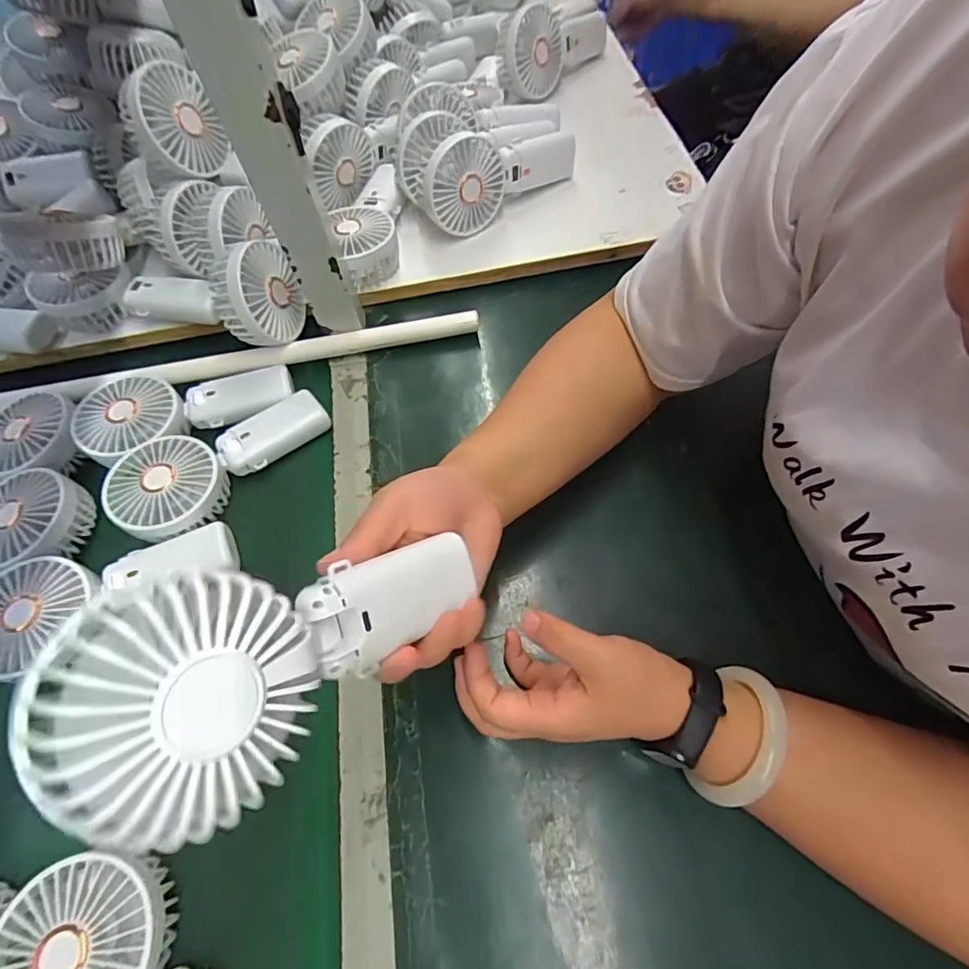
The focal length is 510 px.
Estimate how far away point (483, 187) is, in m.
0.51
